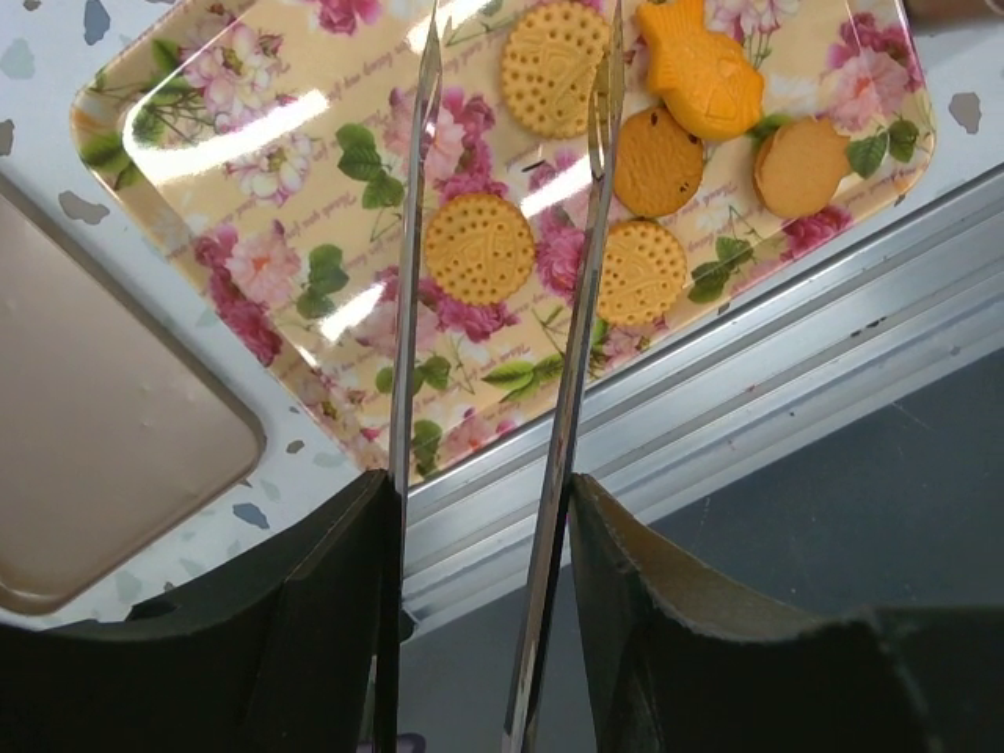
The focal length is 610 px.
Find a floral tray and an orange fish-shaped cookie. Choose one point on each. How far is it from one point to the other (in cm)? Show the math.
Floral tray: at (245, 129), depth: about 24.5 cm
Orange fish-shaped cookie: at (702, 74), depth: about 22.8 cm
Gap in the image plane: about 17.9 cm
Depth gap = 24.5 - 22.8 = 1.7 cm
Distance = sqrt(gap in the image plane^2 + depth gap^2) = sqrt(17.9^2 + 1.7^2) = 18.0 cm
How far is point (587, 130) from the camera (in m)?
0.248
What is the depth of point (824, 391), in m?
0.315
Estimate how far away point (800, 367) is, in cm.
31.0
